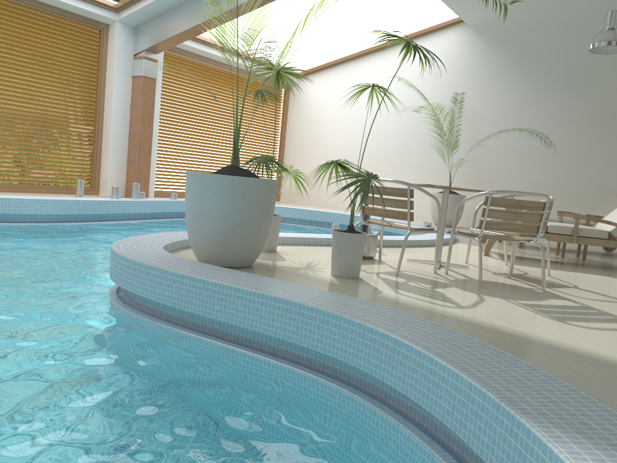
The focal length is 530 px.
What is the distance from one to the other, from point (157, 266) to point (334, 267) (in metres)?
1.27

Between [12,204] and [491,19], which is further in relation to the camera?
[491,19]

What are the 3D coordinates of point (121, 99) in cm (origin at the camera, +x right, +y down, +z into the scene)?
(-332, -234, 949)

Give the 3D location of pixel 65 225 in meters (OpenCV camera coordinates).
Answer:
(-3.23, -0.08, 7.12)

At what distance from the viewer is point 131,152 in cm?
968

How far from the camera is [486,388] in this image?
1.67 metres

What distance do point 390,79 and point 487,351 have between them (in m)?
10.9

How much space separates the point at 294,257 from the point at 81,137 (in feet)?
21.5

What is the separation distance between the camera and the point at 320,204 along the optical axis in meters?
13.3

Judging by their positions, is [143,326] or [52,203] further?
[52,203]

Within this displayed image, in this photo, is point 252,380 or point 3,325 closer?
point 252,380

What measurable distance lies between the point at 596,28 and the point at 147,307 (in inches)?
392

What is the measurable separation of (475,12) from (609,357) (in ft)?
31.4

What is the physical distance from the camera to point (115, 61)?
30.5 ft

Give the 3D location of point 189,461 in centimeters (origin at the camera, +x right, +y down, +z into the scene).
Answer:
(-38, 74, 171)

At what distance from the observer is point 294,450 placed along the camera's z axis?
1843 mm

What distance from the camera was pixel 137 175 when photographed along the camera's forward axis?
9.64 meters

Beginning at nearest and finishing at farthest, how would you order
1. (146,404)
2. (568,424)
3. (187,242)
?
1. (568,424)
2. (146,404)
3. (187,242)

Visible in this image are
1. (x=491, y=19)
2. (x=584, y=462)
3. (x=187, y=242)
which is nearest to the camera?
(x=584, y=462)

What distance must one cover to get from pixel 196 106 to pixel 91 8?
3.17m

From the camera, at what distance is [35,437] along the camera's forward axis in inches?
69.4

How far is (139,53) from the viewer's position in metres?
9.52

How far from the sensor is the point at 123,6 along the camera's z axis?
9.00m
